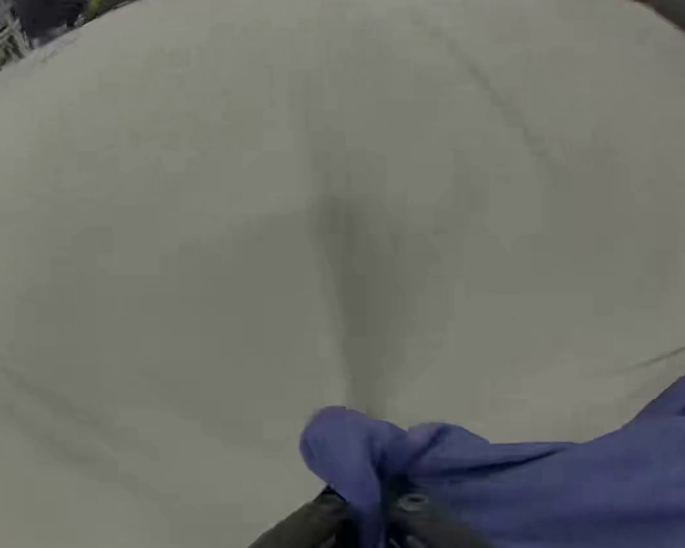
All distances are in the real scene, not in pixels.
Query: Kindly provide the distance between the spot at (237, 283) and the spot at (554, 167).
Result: 237 mm
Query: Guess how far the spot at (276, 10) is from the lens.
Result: 421 mm from the camera.
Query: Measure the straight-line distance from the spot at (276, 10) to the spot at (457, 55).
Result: They're about 263 mm apart.
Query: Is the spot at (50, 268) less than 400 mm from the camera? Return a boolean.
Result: true
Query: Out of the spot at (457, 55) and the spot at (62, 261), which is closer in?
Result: the spot at (62, 261)
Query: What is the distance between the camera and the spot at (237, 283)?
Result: 213 mm from the camera.
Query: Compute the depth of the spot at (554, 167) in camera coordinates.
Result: 240 mm from the camera.
